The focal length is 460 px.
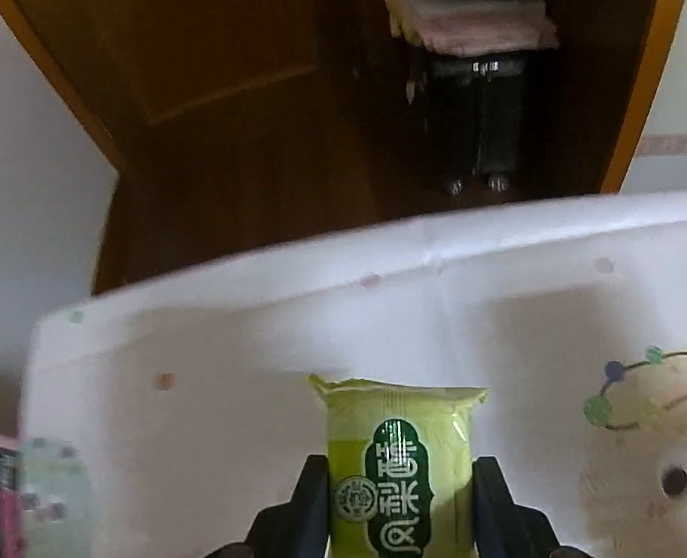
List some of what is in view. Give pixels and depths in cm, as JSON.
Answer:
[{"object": "cartoon mat", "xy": [548, 311], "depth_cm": 25.3}]

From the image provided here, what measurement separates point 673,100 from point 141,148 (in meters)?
1.410

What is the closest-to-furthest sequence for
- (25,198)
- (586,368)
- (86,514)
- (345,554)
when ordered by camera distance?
(345,554), (586,368), (86,514), (25,198)

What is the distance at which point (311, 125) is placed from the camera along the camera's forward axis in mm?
1367

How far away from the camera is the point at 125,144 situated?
4.342 feet

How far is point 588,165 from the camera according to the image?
77.2 centimetres

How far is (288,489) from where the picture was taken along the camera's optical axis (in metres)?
0.236

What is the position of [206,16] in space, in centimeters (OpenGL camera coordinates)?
(-36.5, 68.9, -102.6)

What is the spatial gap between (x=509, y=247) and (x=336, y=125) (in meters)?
1.163

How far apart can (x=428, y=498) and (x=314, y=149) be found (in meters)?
1.292

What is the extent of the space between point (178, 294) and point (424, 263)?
0.174m

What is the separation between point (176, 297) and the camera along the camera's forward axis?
1.049 ft

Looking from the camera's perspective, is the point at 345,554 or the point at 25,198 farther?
the point at 25,198

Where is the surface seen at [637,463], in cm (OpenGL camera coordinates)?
(15.8, -9.5, -19.8)

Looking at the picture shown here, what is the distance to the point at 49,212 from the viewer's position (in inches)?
40.42

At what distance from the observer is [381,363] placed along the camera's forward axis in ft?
0.855

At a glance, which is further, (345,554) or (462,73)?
(462,73)

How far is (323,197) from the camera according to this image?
121.4cm
